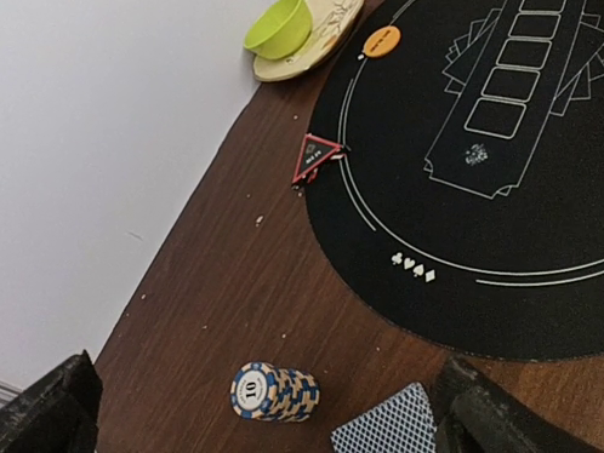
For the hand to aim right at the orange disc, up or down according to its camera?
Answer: up
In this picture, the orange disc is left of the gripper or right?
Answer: right
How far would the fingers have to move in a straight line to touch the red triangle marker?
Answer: 12.9 inches
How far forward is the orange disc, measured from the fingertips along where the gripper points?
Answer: 15.9 inches
